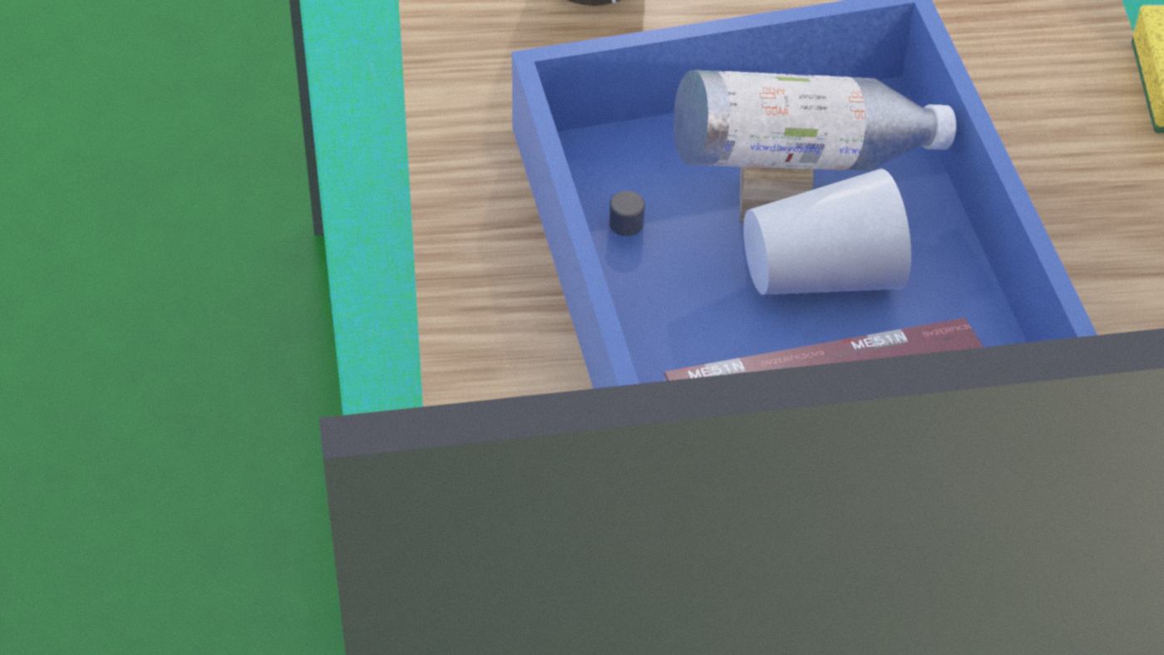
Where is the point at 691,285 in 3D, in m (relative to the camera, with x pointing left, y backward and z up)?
(-0.073, -1.557, 0.028)

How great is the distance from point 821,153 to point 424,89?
12.30 inches

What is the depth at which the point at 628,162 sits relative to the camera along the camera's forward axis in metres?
1.628

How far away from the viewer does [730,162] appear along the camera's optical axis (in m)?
1.523

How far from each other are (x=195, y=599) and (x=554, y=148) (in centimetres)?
93.3

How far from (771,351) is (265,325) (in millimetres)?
1110

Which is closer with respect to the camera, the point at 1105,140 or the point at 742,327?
the point at 742,327

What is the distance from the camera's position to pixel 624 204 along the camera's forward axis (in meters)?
1.573

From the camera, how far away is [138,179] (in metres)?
2.662

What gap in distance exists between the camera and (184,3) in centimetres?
285.2

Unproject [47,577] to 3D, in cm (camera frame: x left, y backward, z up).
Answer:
(53.3, -231.5, -24.9)

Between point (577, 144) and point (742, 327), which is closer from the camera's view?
point (742, 327)

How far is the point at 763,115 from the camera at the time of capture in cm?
150.7

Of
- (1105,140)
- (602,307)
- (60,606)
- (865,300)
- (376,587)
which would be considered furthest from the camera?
(60,606)

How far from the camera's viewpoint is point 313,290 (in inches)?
100.82

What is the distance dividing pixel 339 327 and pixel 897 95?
0.403 metres

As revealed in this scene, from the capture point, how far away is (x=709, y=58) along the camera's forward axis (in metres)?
1.627
